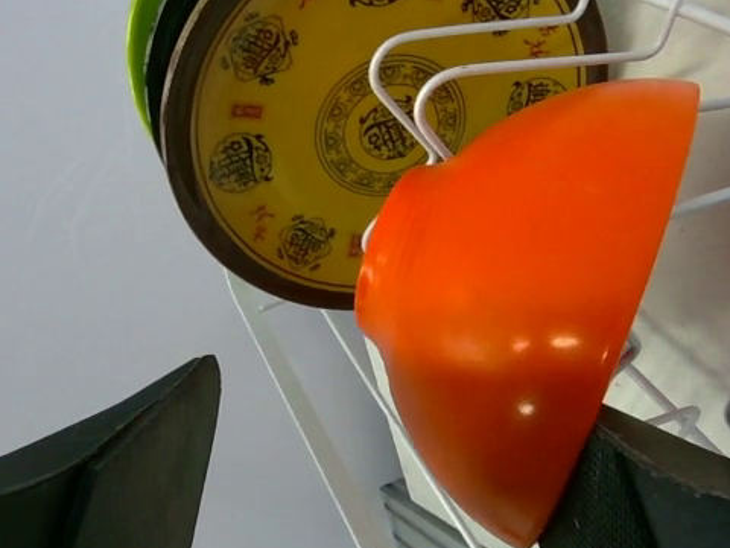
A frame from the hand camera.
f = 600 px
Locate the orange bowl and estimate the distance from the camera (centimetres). (520,296), 9.4 centimetres
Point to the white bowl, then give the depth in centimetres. I can't see the white bowl here.
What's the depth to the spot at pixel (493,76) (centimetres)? Around 20.8 centimetres
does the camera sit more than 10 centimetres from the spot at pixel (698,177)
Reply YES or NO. YES
